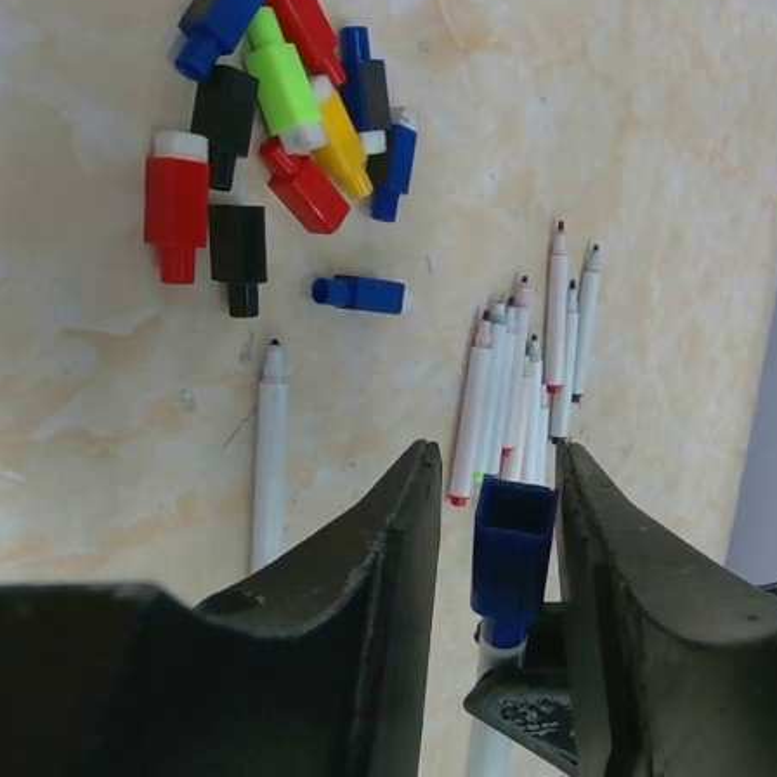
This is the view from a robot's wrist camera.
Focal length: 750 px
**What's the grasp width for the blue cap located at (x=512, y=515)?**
Roughly 1.3 cm.

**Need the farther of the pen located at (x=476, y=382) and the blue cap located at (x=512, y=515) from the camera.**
That's the pen.

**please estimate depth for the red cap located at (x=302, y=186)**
Close to 23.2 cm.

